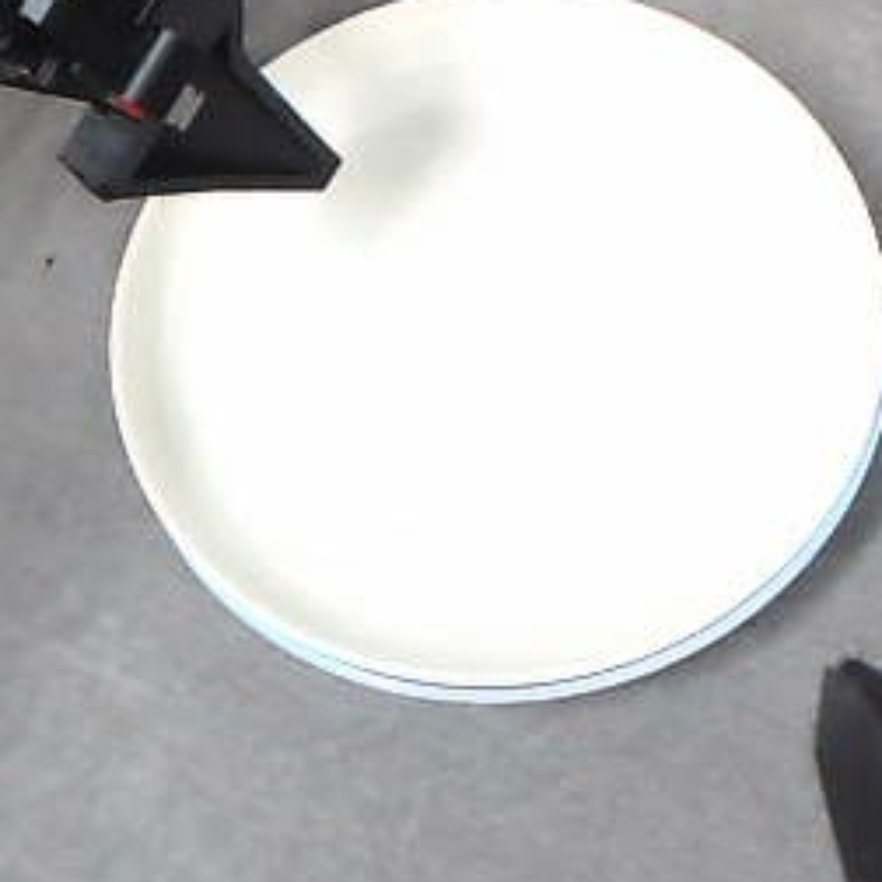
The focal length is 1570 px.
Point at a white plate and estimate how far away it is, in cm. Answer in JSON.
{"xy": [498, 414], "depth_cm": 43.1}
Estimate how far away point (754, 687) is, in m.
0.383
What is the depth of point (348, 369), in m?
0.443
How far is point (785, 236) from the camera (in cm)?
42.7
